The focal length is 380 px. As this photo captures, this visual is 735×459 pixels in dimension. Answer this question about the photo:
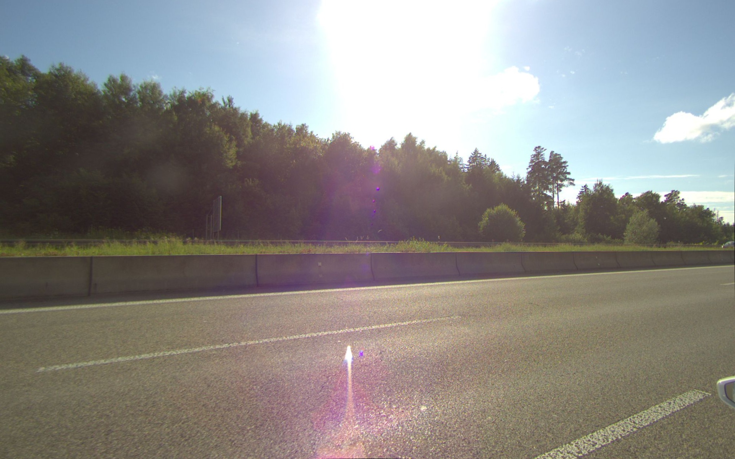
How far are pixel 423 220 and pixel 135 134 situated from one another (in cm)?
3636

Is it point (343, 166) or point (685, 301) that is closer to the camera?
point (685, 301)

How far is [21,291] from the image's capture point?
740 centimetres

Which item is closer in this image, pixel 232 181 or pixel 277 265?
pixel 277 265

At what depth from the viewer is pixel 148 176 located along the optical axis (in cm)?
3875

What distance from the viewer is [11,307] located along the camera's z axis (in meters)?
6.76

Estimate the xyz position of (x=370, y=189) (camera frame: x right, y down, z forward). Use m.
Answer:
(0.05, -6.26, 57.23)

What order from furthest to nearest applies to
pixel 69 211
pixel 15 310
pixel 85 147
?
pixel 85 147
pixel 69 211
pixel 15 310

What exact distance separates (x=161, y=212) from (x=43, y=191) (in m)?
9.18

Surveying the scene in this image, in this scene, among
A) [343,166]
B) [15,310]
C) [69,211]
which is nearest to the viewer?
[15,310]

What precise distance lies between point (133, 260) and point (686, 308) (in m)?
12.1

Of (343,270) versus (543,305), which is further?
(343,270)

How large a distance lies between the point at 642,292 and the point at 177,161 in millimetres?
42642

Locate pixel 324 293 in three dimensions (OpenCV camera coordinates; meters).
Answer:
(-1.11, 1.40, 9.00)

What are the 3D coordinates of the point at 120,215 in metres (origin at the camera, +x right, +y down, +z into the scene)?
(-22.69, -1.49, 34.15)

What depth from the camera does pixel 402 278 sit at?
464 inches

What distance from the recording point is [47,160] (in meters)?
37.1

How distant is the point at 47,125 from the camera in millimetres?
36108

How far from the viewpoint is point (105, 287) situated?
812 centimetres

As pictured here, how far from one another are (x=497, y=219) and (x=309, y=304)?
173 feet

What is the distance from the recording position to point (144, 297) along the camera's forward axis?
792cm

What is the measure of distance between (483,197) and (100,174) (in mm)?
62275

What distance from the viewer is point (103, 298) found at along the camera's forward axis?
763cm
